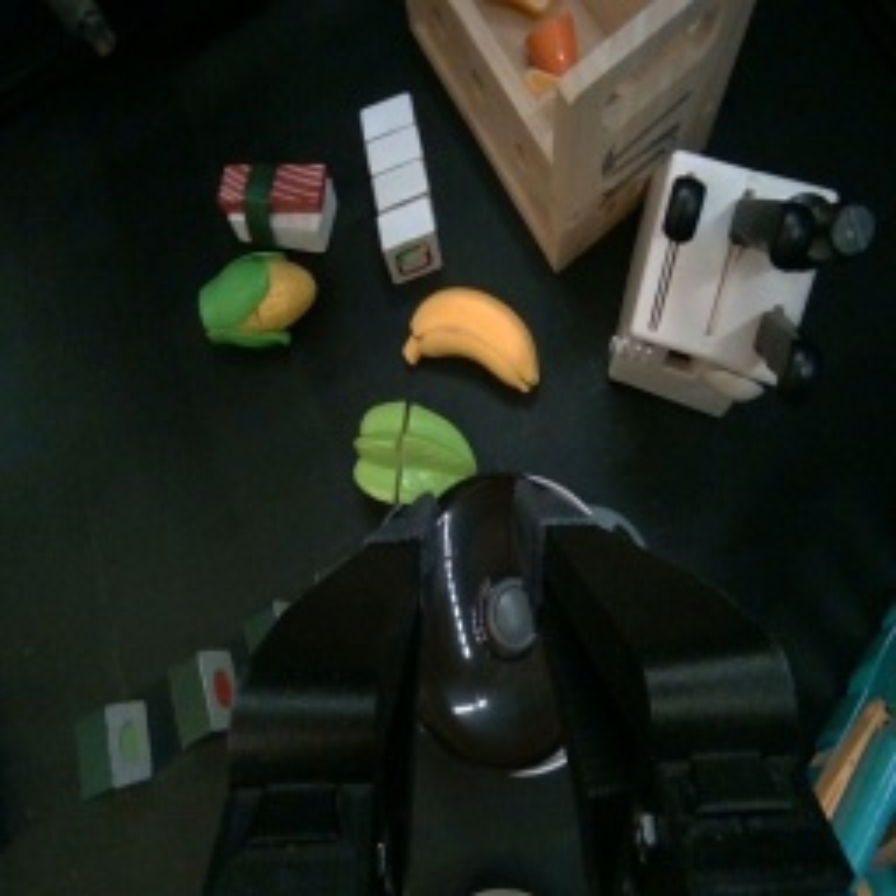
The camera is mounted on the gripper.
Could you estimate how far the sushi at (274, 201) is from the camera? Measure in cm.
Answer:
36.9 centimeters
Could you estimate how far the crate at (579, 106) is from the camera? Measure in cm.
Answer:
26.3 centimeters
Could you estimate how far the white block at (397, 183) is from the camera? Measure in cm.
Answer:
37.4 centimeters
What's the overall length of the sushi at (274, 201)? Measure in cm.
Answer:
7.6 centimeters
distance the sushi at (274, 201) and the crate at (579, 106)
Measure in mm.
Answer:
209 millimeters
